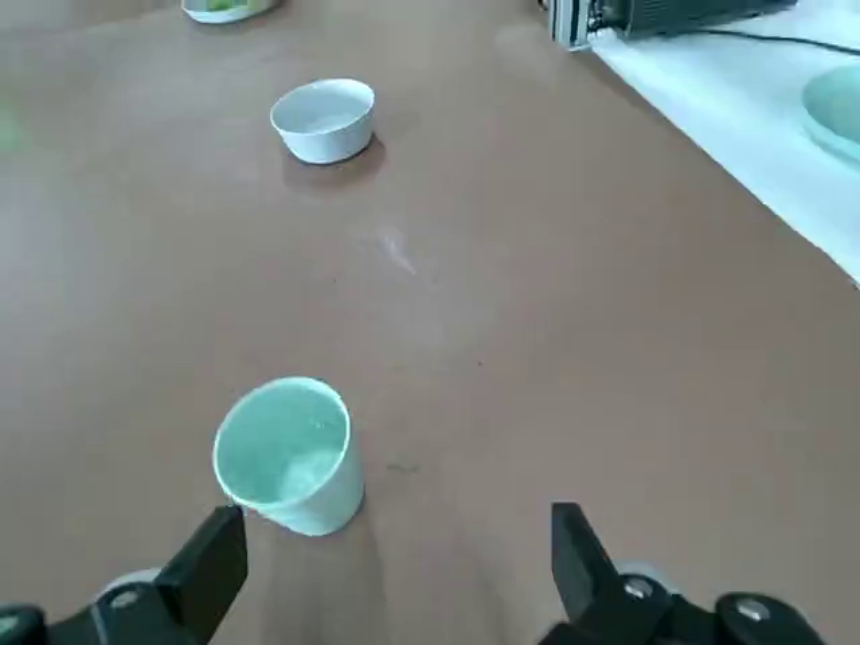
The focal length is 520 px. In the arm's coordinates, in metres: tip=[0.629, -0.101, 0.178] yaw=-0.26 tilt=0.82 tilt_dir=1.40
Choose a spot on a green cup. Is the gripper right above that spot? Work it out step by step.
Green cup: pixel (285, 457)
Spot straight below the gripper: (450, 622)
Gap right in the picture ≈ -0.104 m
Gap up in the picture ≈ 0.096 m
Picture right, in the arm's axes = (cos(yaw), sin(yaw)) = (cos(-0.26), sin(-0.26)) = (0.966, -0.257)
Picture up, in the arm's axes = (-sin(yaw), cos(yaw)) = (0.257, 0.966)
Move = gap right × picture right + gap up × picture up = -0.104 × (0.966, -0.257) + 0.096 × (0.257, 0.966) = (-0.076, 0.119) m
New position = tip + move = (0.629, -0.101) + (-0.076, 0.119) = (0.553, 0.018) m
Distance to move = √((-0.076)² + 0.119²) = 0.141 m
Lined up (within 0.02 m)? 0.141 ≥ 0.02, so no
